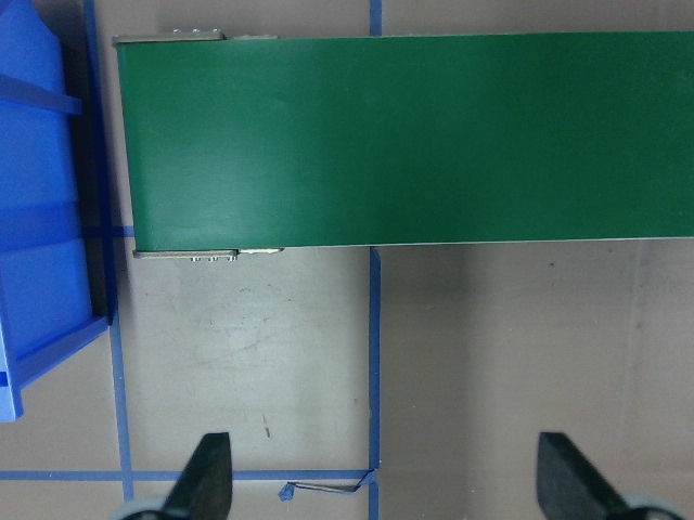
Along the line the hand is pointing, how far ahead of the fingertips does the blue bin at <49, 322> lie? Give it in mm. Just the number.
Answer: 226
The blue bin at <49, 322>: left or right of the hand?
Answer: left
